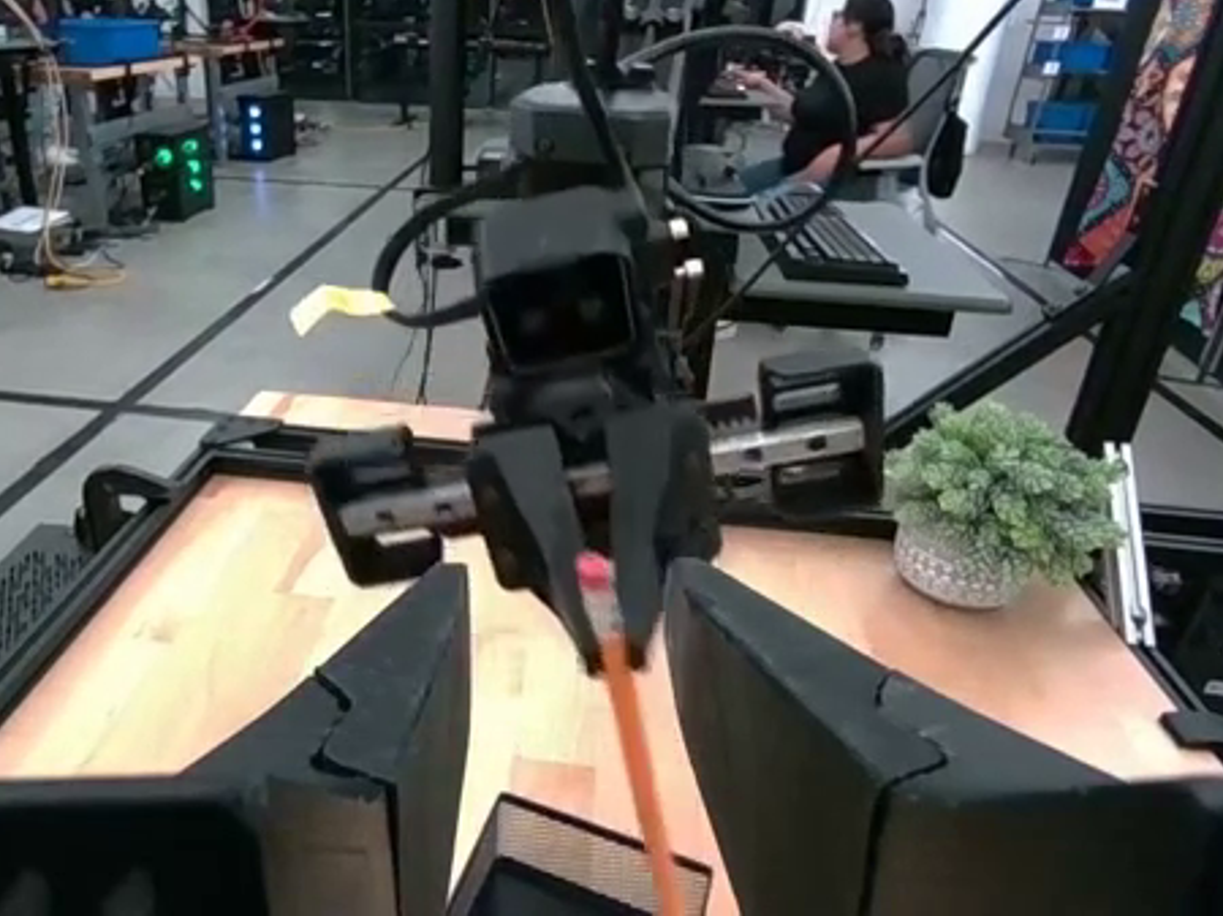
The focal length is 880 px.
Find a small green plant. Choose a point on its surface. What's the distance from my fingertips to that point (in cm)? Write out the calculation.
Where the fingertips would meet: pixel (566, 589), depth: about 11.0 cm
Small green plant: pixel (996, 485), depth: about 59.0 cm
Ahead = object depth - fingertip depth = 59.0 - 11.0 = 48.0 cm
Right of the fingertips: about 33.5 cm
Down from the fingertips: about 1.5 cm
Straight-line distance = sqrt(ahead^2 + right^2 + down^2) = sqrt(48.0^2 + 33.5^2 + 1.5^2) = 58.6 cm
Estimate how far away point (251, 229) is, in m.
4.655
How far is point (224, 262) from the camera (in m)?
4.110
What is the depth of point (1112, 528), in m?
0.577
